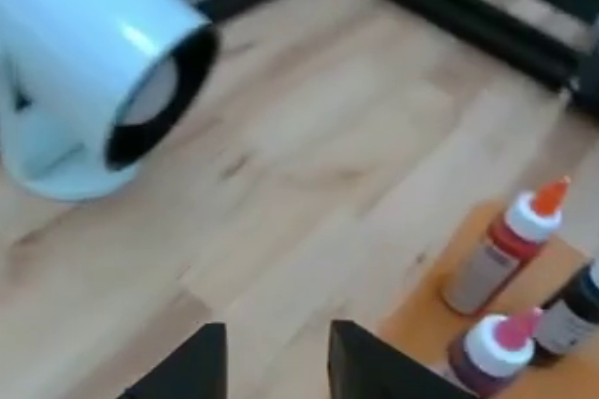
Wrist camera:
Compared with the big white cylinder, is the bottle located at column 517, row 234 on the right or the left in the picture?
right

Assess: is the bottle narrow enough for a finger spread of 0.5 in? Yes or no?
no

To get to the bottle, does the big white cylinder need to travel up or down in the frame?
down

